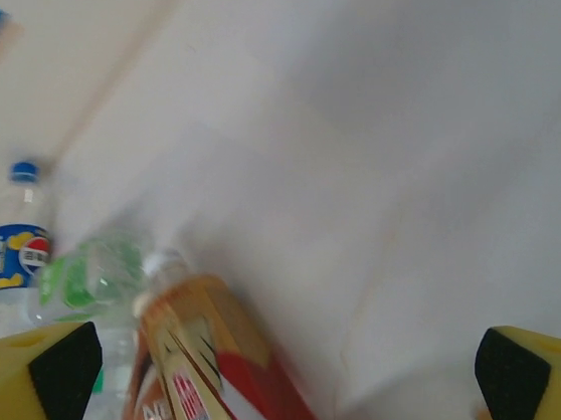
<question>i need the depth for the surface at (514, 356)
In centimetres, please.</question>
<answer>Its depth is about 7.9 cm.</answer>
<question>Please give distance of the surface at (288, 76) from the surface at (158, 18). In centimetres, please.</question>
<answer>I'd say 23.4 cm.</answer>
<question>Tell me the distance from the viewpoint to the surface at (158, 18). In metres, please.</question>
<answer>It's 0.461 m away.</answer>
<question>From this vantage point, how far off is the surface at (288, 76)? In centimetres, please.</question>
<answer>That's 32.6 cm.</answer>
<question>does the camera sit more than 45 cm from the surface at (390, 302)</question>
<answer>No.</answer>
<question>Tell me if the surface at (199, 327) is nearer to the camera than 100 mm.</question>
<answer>No.</answer>
